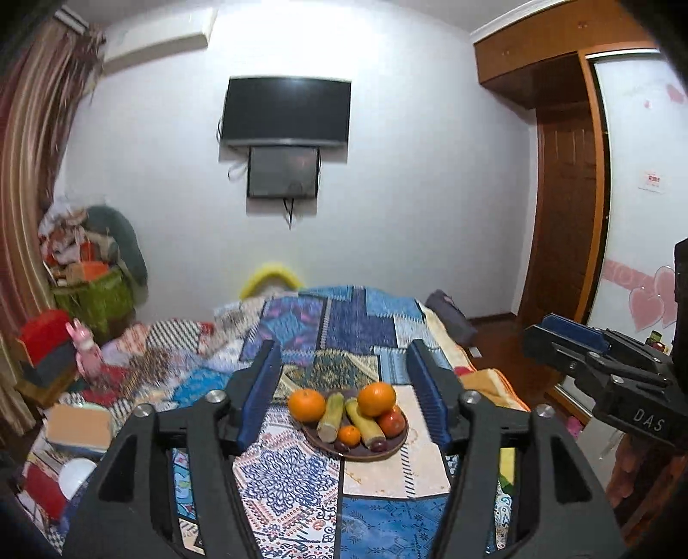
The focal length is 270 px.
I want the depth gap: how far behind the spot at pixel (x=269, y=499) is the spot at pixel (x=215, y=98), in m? Approximately 0.921 meters.
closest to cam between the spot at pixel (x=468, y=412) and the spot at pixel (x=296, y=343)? Pretty sure it's the spot at pixel (x=468, y=412).
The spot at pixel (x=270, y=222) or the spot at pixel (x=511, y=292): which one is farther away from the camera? The spot at pixel (x=511, y=292) is deeper.
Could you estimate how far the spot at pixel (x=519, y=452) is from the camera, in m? Roughly 0.064 meters.
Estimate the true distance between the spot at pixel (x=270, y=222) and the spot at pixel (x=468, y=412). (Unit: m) roughly 1.527 meters
